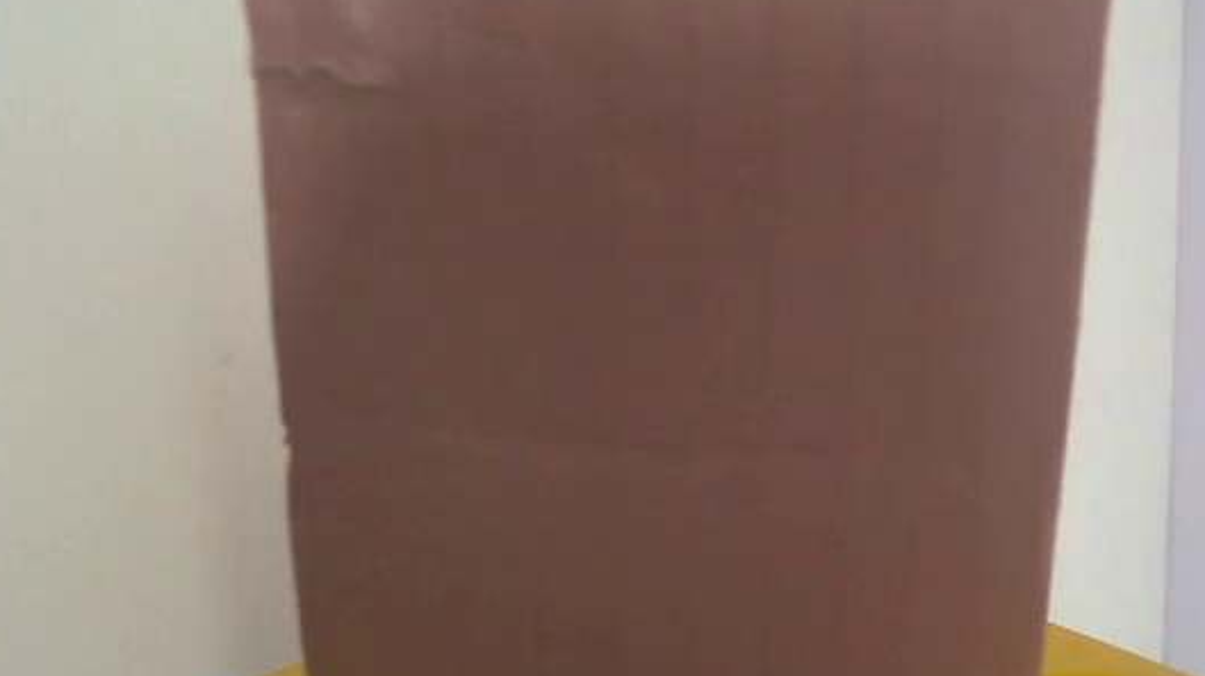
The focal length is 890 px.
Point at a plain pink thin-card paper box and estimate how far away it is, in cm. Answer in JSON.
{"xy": [679, 99], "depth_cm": 4.5}
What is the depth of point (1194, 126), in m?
0.437
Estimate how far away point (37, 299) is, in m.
0.127
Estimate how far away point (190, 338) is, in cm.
14.1
